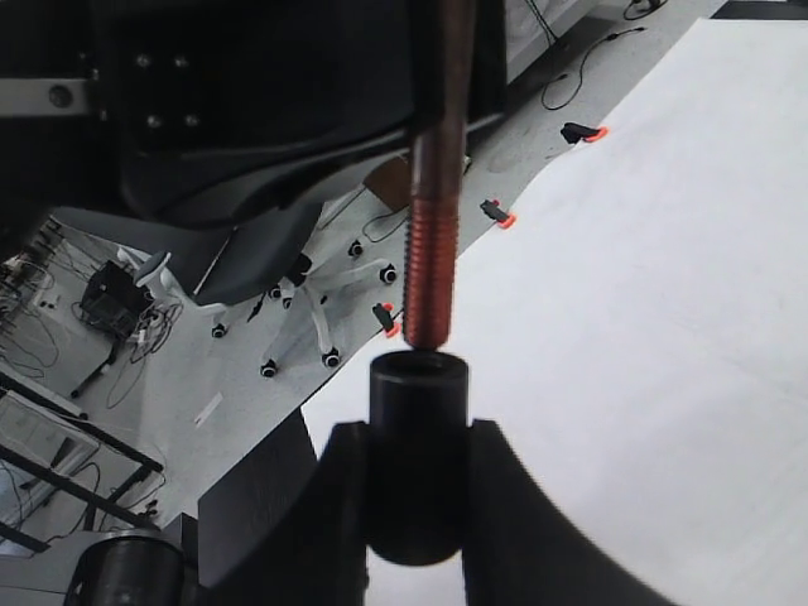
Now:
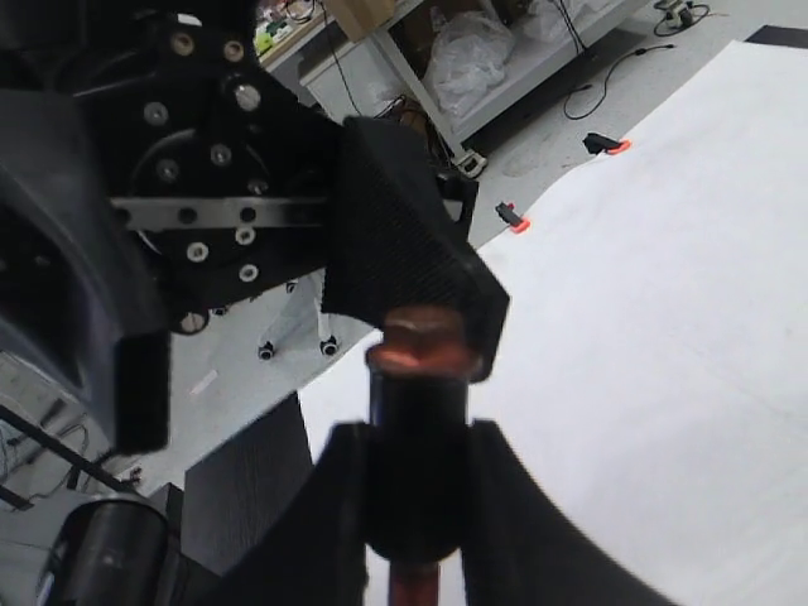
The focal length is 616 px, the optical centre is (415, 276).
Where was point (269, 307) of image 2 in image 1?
[268, 325]
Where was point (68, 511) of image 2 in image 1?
[81, 552]
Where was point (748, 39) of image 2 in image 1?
[713, 16]
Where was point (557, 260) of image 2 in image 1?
[546, 254]
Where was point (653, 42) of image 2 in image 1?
[623, 26]
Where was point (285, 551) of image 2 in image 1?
on the gripper
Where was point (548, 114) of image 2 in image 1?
[526, 107]
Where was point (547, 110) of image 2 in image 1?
[525, 104]
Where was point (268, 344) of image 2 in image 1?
[270, 361]
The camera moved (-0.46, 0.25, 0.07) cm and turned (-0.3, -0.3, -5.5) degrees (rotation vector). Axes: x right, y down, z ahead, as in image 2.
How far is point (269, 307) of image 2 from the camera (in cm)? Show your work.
Same point in image 1: (268, 325)
Lens distortion: small
Corrected for the turn = (268, 325) rotated by (0.3, 0.3, 5.5) degrees = (268, 308)
Shift in x = 268 - 269 = -1 px, too small to triangulate
Depth by eye ≈ 227.7 cm
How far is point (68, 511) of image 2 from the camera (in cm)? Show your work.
Same point in image 1: (81, 552)
Lens distortion: small
Corrected for the turn = (81, 552) rotated by (0.3, 0.3, 5.5) degrees = (61, 514)
Shift in x = 61 - 68 = -7 px, too small to triangulate
Depth by eye ≈ 39.2 cm
